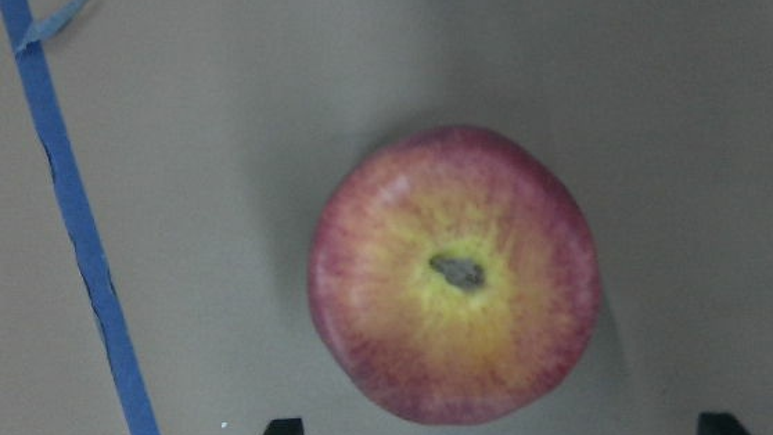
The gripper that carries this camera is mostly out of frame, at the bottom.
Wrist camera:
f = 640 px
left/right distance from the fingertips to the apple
1.1cm to the left
